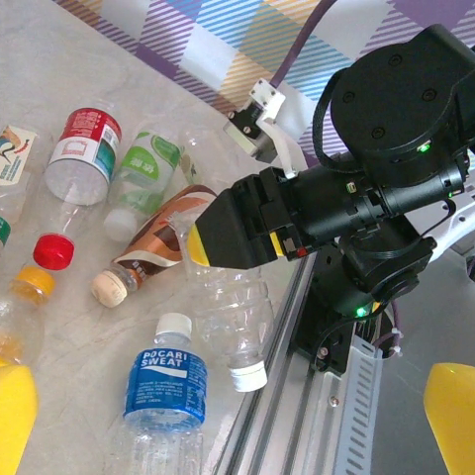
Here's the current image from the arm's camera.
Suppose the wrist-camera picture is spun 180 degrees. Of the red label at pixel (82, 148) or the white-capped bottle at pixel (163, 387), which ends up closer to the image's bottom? the red label
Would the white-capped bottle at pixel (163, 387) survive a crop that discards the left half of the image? no
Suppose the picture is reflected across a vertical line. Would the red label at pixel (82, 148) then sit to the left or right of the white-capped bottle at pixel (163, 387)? right
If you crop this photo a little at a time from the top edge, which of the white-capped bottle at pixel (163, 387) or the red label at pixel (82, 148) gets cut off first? the red label
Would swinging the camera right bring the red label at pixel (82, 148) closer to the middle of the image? no
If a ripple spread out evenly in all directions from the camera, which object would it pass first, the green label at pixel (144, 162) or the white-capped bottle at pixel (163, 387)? the white-capped bottle
